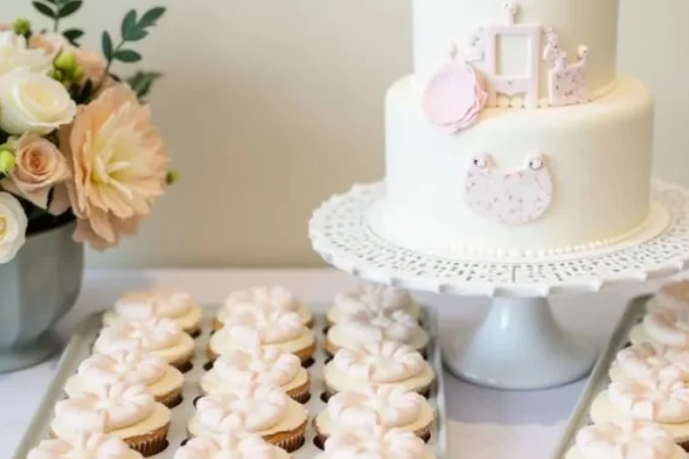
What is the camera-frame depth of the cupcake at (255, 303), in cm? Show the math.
Edges: (214, 317), (311, 313)
Actual size across the line of sight ≈ 9.6 cm
Apparent size = √((311 − 214)² + (317 − 313)²) = 97 px
Focal length ≈ 1310 px
Depth = focal length × actual size ÷ apparent size = 1310 × 9.6 ÷ 97 = 129.6 cm
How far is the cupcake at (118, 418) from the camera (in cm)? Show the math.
Edges: (56, 403), (169, 427)
Actual size across the line of sight ≈ 9.3 cm
Apparent size = √((169 − 56)² + (427 − 403)²) = 116 px
Depth = focal length × actual size ÷ apparent size = 1310 × 9.3 ÷ 116 = 105.0 cm
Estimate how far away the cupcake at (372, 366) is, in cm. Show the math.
Edges: (324, 368), (433, 368)
Actual size across the line of sight ≈ 9.6 cm
Apparent size = 433 − 324 = 109 px
Depth = focal length × actual size ÷ apparent size = 1310 × 9.6 ÷ 109 = 115.4 cm
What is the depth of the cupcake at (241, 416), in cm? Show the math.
Edges: (194, 405), (308, 423)
Actual size across the line of sight ≈ 9.3 cm
Apparent size = √((308 − 194)² + (423 − 405)²) = 115 px
Depth = focal length × actual size ÷ apparent size = 1310 × 9.3 ÷ 115 = 105.9 cm
